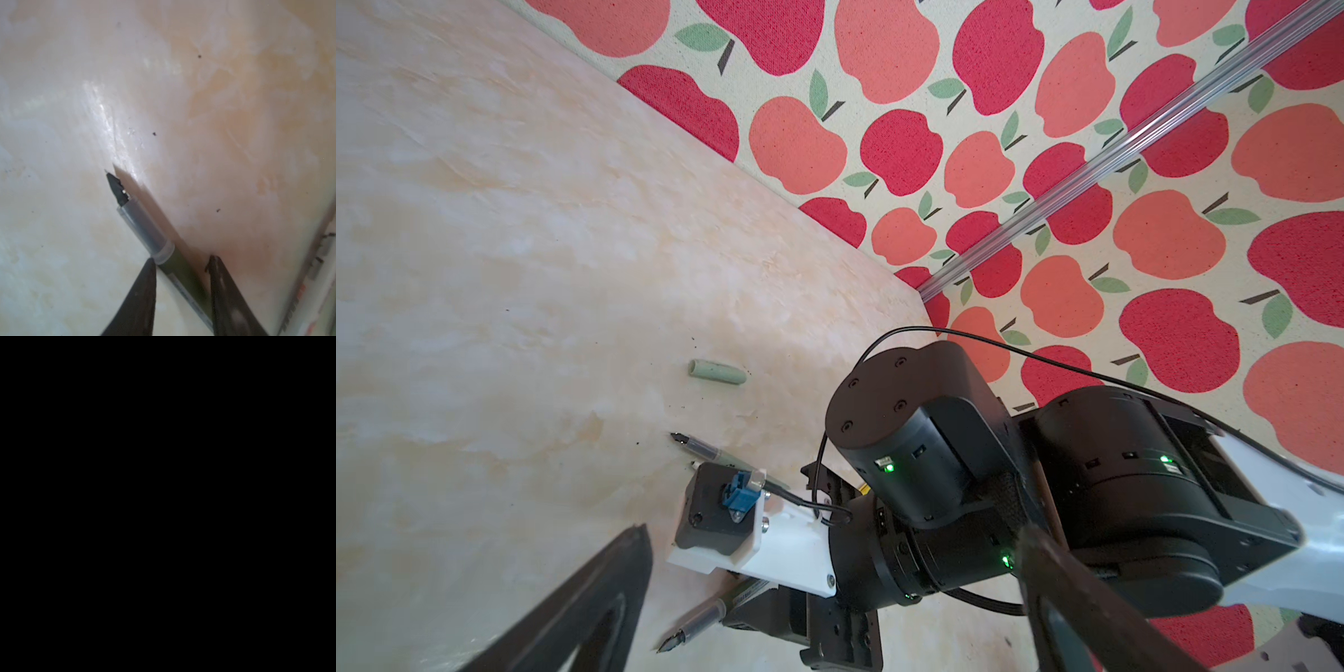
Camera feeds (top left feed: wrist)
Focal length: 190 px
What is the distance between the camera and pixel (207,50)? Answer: about 7.0 cm
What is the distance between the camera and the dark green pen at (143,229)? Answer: about 8.8 cm
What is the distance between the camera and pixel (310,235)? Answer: about 8.5 cm
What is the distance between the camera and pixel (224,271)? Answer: about 8.0 cm
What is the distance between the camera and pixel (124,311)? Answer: about 6.5 cm
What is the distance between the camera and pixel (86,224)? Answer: about 10.2 cm
